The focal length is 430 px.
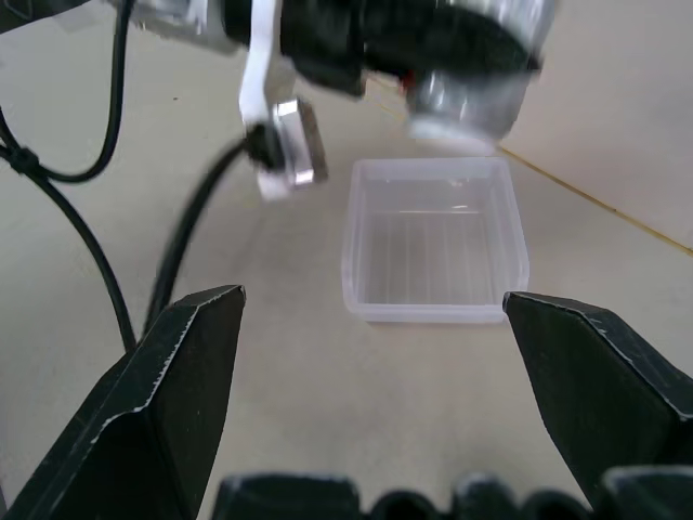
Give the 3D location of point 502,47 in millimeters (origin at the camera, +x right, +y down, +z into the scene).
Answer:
(58, -75, 151)

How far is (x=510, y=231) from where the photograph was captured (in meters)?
0.280

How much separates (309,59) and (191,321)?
0.464 feet

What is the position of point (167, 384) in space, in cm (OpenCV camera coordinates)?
(-2.5, 1.8, 6.2)

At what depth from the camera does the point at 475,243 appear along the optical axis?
0.961 ft

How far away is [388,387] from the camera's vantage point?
0.787ft

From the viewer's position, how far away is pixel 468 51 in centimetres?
15.4

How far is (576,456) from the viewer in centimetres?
7.5

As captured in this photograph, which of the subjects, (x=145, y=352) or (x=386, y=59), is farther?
(x=386, y=59)

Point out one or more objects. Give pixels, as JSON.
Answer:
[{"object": "clear box", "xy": [433, 244]}]

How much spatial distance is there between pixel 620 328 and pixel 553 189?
274mm

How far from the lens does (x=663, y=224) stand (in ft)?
0.937

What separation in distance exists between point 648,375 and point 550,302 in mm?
25

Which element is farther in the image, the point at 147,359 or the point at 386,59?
the point at 386,59

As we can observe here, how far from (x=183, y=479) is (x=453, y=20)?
0.522ft

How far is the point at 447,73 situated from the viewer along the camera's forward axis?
6.34 inches

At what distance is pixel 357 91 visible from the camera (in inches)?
7.66

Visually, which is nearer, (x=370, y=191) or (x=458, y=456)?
(x=458, y=456)
